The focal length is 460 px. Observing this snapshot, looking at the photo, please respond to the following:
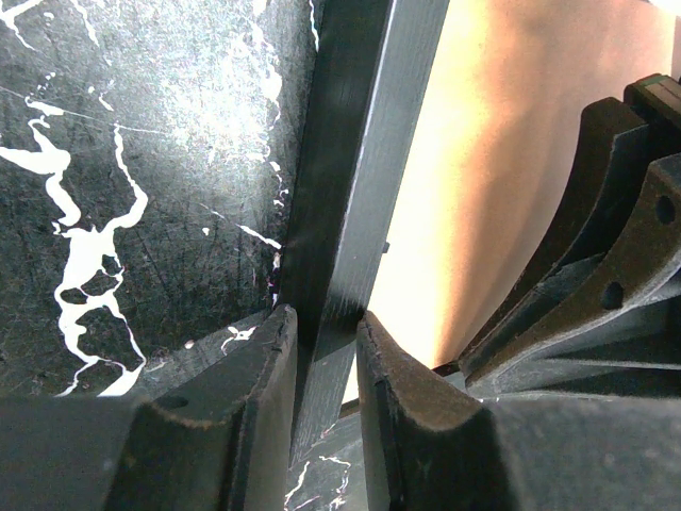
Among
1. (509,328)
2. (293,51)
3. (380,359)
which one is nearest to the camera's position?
(380,359)

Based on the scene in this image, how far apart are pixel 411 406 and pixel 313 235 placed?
7.2cm

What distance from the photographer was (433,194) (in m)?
0.159

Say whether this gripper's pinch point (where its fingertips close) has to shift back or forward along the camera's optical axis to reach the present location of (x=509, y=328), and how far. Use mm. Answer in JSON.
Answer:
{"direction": "forward", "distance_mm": 29}

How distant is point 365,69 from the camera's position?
109mm

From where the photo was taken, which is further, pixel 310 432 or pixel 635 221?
pixel 310 432

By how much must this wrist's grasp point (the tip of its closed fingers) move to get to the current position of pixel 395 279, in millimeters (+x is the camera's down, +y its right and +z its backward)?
(-10, 25, -19)

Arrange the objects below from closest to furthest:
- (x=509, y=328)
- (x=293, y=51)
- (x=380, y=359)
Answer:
(x=380, y=359) < (x=293, y=51) < (x=509, y=328)

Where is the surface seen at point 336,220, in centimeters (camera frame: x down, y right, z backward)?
(-0.9, -0.1, -12.4)

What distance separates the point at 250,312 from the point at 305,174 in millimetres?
51

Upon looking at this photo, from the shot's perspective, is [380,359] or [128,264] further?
[128,264]

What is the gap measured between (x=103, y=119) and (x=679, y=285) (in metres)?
0.158

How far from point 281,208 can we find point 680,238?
4.21 inches

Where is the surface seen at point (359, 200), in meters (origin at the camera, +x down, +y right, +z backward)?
(-0.014, 0.005, -0.122)

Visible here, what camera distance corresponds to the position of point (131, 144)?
0.349 ft

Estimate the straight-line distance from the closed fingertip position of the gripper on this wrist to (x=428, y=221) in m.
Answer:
0.050

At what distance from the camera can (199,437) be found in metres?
0.045

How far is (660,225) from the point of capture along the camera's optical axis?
0.122 meters

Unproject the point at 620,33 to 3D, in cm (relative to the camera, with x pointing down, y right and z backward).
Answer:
(-8.6, 10.8, -17.8)

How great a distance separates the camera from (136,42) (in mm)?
97

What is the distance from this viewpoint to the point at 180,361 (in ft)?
0.476

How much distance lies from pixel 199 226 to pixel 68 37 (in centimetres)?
5.3

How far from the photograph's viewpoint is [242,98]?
117 mm

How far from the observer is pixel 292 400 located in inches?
5.36

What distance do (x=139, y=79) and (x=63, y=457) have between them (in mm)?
92

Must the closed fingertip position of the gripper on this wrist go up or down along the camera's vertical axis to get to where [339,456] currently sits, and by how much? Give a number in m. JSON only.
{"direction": "down", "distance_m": 0.084}

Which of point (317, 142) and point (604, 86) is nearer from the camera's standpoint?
point (317, 142)
